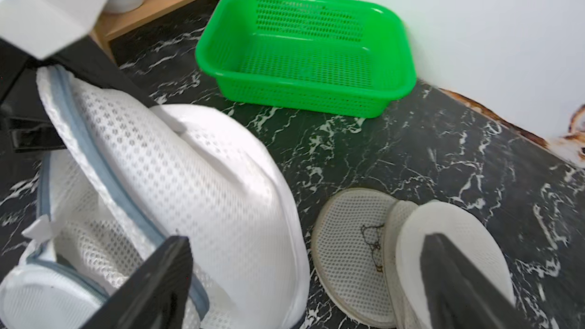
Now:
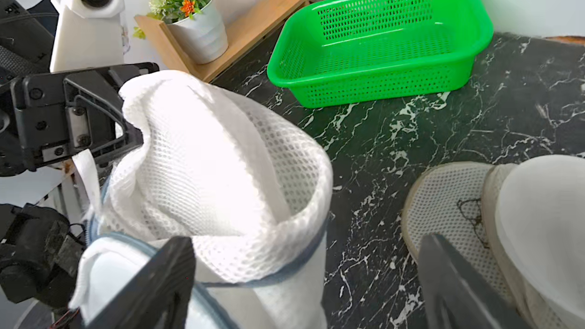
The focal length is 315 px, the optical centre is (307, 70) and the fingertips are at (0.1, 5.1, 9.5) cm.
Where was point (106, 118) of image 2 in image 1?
[34, 137]
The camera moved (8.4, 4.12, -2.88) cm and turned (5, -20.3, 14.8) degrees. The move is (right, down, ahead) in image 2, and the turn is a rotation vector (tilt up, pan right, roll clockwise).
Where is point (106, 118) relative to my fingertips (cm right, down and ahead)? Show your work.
Match in image 1: (34, 137)
Lens distortion: small
Without the rotation = (34, 137) rotated by (-5, 20.3, -14.8) degrees = (206, 195)
Disparity in x = 206 - 106 = 100 px
Pixels from centre = 206 - 307 = -101 px
Depth = (focal length * move right - pixels from centre * move ahead) / disparity = (315 * 8.4 - (-101) * (-2.88)) / 100 = (2646 - 290.88) / 100 = 2355.12 / 100 = 23.6 cm
Right of the camera ≈ -15.1 cm
Down from the camera ≈ 3.4 cm
Offset = (right, down, depth) - fingertips = (-15.1, 3.4, 23.6) - (0.1, 5.1, 9.5) = (-15.2, -1.7, 14.1) cm
Between the fingers? no
